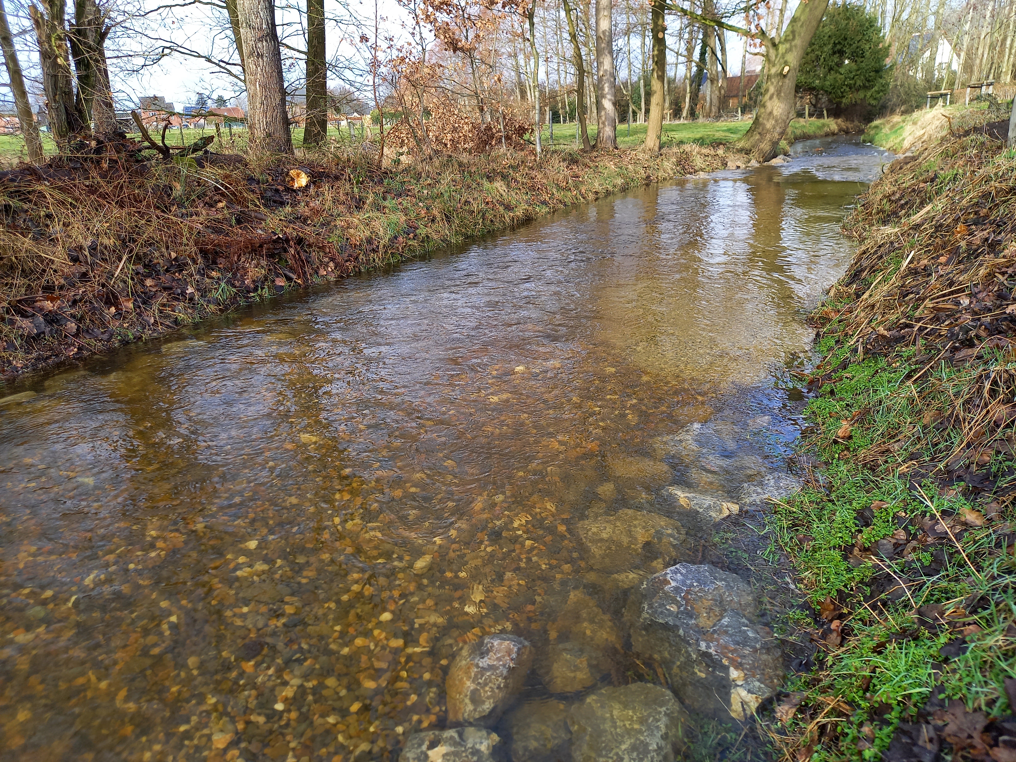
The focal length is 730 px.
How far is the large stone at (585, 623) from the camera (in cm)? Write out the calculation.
Endpoints: (549, 637), (621, 637)
Actual span: about 25.4 cm
Span in the image = 621 - 549 = 72 px
Distance from the camera = focal length * actual span / span in the image = 730 * 25.4 / 72 = 257.5 cm
